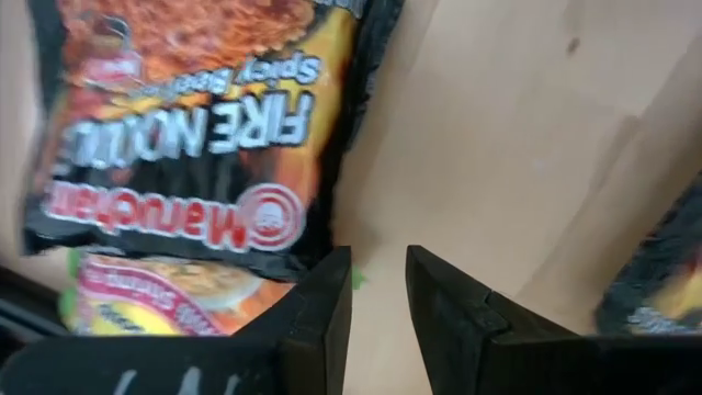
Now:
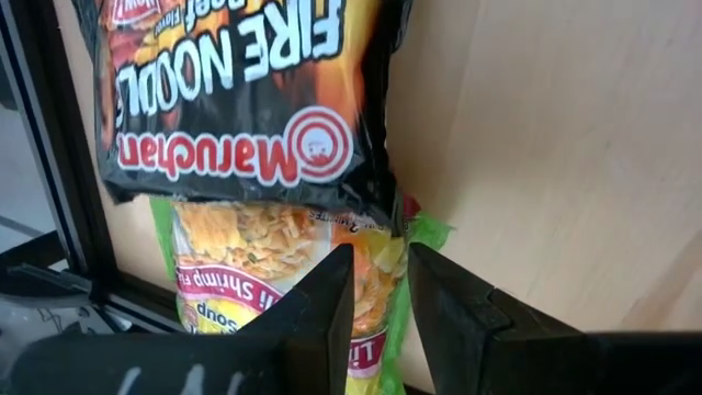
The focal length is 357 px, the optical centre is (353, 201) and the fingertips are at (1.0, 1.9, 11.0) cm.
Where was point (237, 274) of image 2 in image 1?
[160, 282]
